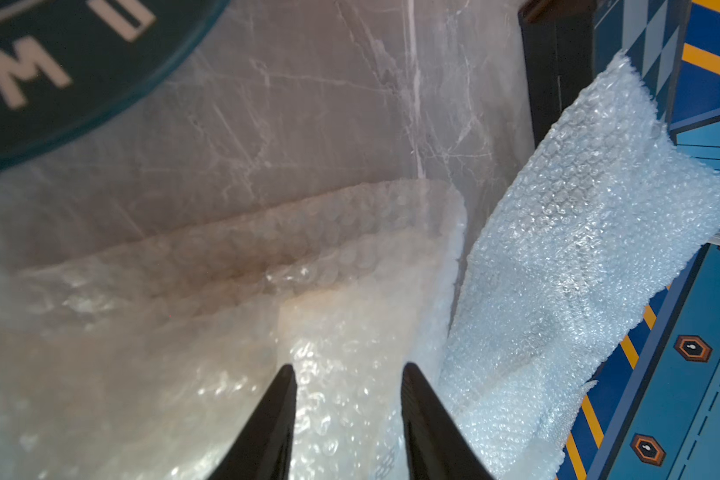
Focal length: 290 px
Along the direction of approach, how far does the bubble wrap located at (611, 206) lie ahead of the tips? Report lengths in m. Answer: 0.139 m
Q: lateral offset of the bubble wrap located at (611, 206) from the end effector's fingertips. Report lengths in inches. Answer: Right by 7.8 in
